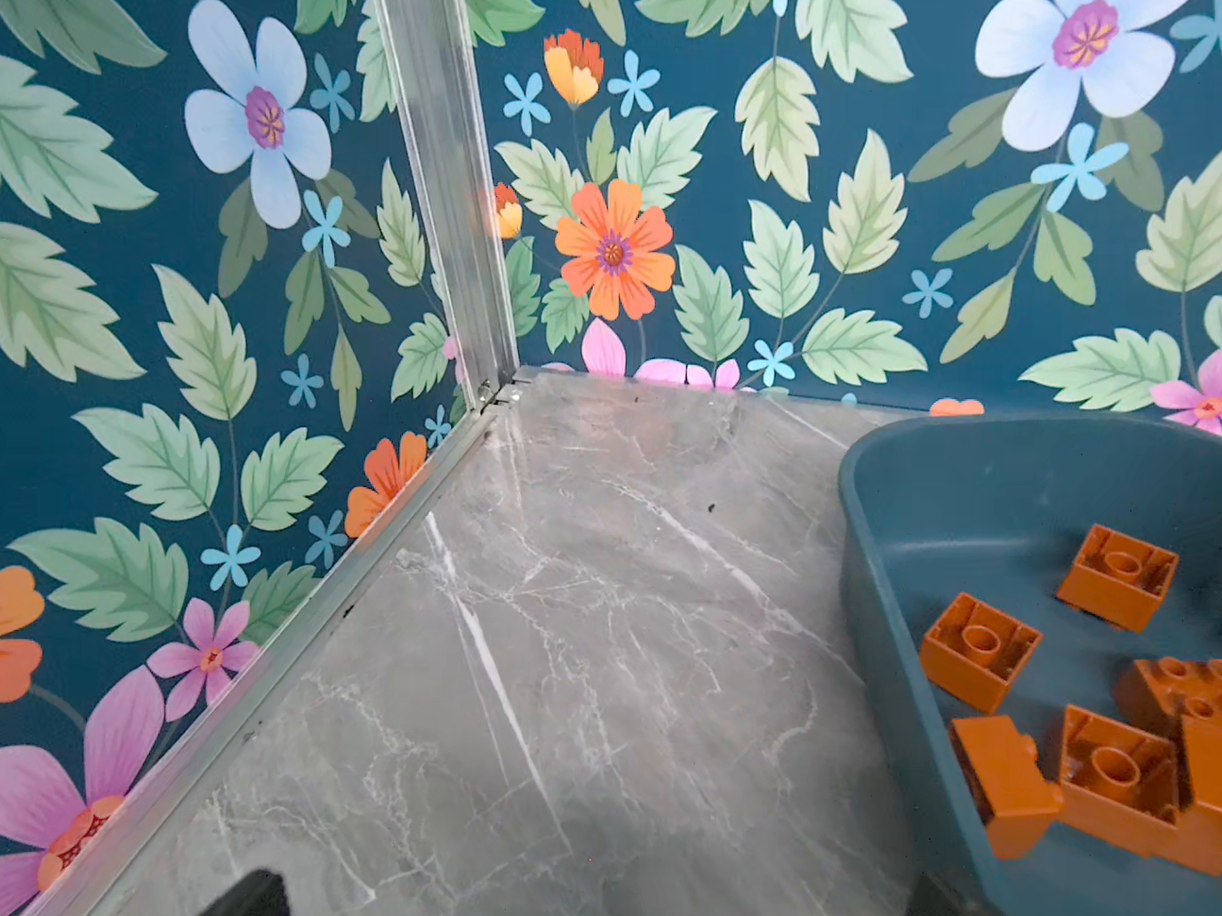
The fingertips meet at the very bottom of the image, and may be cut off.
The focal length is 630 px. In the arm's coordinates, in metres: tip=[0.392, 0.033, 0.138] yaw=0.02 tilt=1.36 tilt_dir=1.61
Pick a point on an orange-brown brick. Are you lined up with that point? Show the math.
Orange-brown brick: pixel (996, 753)
Going straight down, the gripper lands: below the image
Gap right in the image ≈ 0.122 m
Gap up in the image ≈ 0.076 m
Image right, in the arm's axes = (cos(yaw), sin(yaw)) = (cos(0.02), sin(0.02)) = (1.000, 0.020)
Image up, in the arm's axes = (-sin(yaw), cos(yaw)) = (-0.020, 1.000)
Move = gap right · image right + gap up · image up = 0.122 · (1.000, 0.020) + 0.076 · (-0.020, 1.000) = (0.120, 0.078) m
Target = tip + move = (0.392, 0.033) + (0.120, 0.078) = (0.512, 0.111) m
Length of the move = √(0.120² + 0.078²) = 0.143 m
Lined up (within 0.02 m)? 0.143 ≥ 0.02, so no
